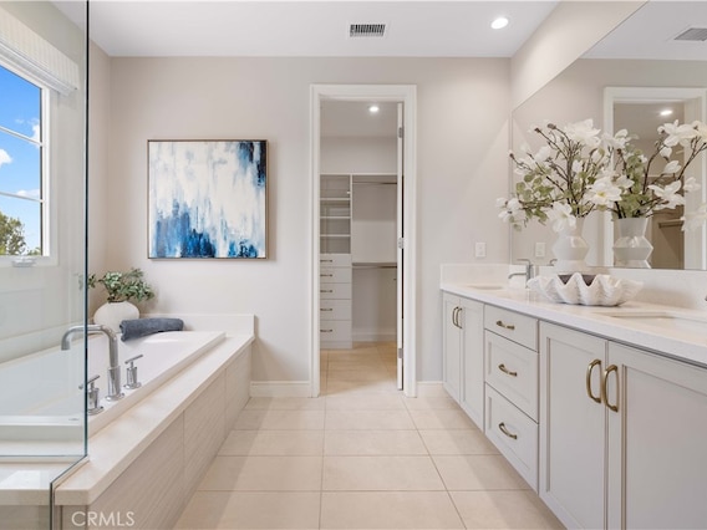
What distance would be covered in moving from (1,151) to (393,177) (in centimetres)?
393

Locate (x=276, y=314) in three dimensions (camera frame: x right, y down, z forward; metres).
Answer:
(-0.58, 0.37, 2.77)

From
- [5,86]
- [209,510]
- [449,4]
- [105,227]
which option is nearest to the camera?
[5,86]

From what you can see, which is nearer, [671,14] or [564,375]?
[564,375]

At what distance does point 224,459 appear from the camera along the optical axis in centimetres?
187

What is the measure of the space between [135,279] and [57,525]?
196 centimetres

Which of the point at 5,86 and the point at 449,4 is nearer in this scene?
the point at 5,86

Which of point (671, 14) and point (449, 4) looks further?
point (449, 4)

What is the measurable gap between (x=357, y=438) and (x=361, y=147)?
344 centimetres

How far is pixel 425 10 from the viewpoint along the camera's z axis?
2290 millimetres

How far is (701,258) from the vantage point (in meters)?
1.49

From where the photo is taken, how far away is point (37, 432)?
1.01 m

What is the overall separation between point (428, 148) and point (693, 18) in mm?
1506

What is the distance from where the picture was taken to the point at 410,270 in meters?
2.80

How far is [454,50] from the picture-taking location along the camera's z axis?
8.94ft

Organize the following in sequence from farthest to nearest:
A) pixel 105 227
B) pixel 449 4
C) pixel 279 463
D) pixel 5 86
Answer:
1. pixel 105 227
2. pixel 449 4
3. pixel 279 463
4. pixel 5 86

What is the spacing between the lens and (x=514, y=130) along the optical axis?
110 inches

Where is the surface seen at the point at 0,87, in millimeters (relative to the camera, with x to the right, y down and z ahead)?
(-1103, -554, 1105)

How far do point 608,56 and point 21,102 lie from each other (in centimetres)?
254

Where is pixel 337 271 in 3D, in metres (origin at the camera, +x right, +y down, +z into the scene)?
(-0.19, 0.08, 4.41)

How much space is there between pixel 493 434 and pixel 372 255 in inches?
122

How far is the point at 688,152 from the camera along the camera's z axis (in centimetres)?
152

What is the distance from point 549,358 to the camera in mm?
1453
